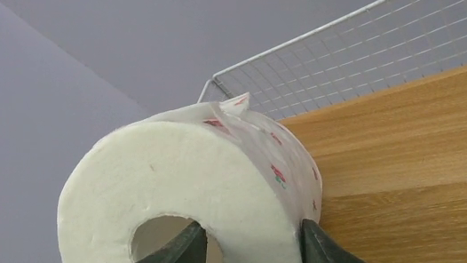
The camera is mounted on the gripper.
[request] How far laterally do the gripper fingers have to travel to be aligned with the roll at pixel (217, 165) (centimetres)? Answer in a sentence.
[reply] The off-center distance of the roll at pixel (217, 165) from the gripper centerline is 1.3 cm to the left.
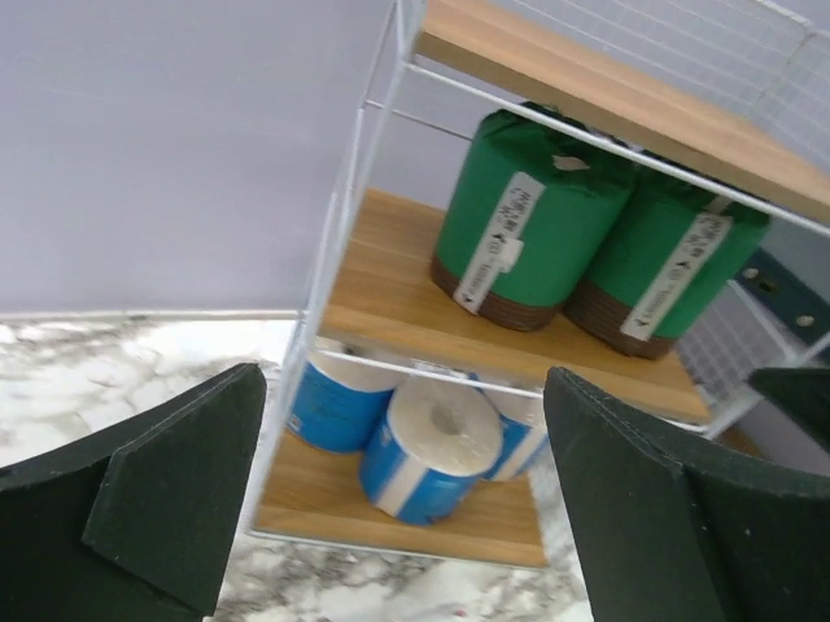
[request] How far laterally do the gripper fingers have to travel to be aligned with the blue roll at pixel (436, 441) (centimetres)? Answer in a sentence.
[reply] The off-center distance of the blue roll at pixel (436, 441) from the gripper centerline is 2.2 cm to the right.
